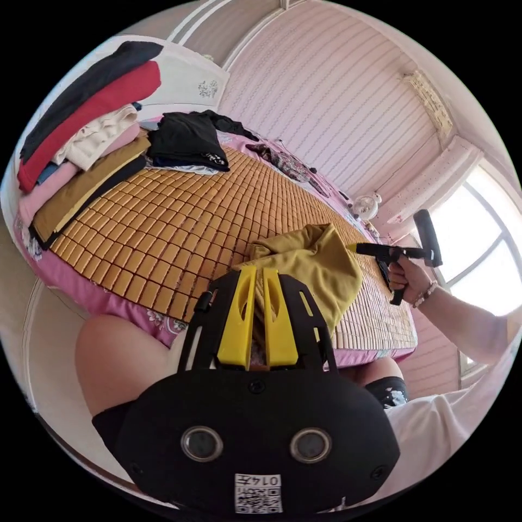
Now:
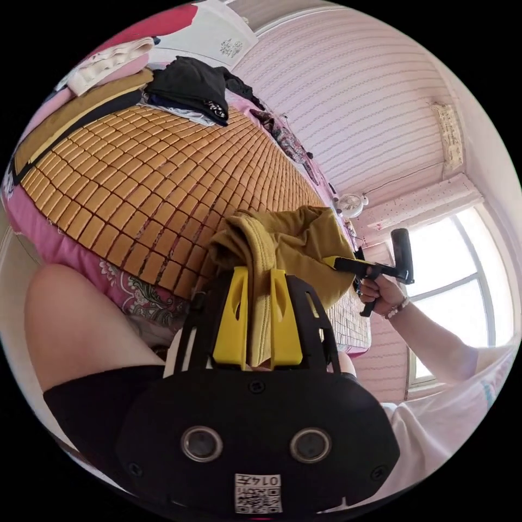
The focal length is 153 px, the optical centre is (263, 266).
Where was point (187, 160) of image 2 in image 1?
[203, 212]
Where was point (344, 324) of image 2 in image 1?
[384, 329]
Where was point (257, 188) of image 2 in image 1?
[270, 220]
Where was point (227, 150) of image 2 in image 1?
[235, 193]
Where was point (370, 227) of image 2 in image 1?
[390, 222]
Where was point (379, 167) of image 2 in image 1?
[381, 160]
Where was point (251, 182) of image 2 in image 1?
[264, 217]
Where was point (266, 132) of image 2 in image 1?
[266, 163]
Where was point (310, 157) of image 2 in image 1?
[314, 172]
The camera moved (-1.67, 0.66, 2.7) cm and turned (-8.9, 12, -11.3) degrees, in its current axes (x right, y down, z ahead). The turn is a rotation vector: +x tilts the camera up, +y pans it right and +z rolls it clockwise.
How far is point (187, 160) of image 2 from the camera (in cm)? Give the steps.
Same point in image 1: (203, 212)
Lens distortion: too large to triangulate
Depth by eye ≈ 20.8 cm
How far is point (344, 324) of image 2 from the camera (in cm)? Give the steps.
Same point in image 1: (384, 329)
Lens distortion: too large to triangulate
Depth by eye ≈ 51.9 cm
